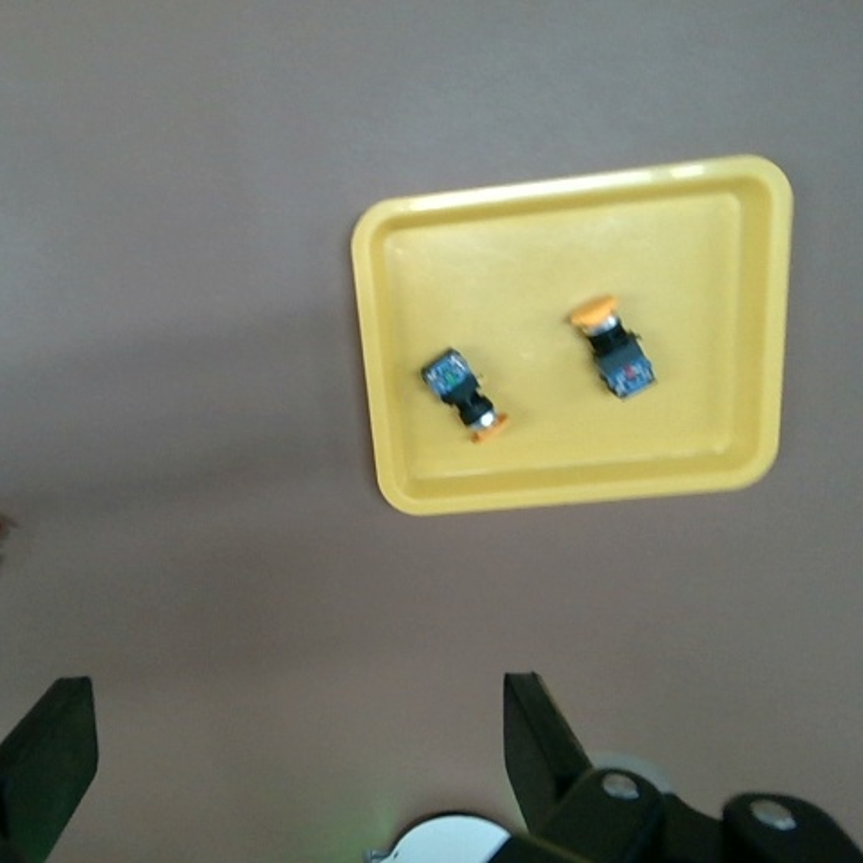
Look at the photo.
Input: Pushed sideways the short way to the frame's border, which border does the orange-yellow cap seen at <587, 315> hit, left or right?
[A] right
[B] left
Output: A
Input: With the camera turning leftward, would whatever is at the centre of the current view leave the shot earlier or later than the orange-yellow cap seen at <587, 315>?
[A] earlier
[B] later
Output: B
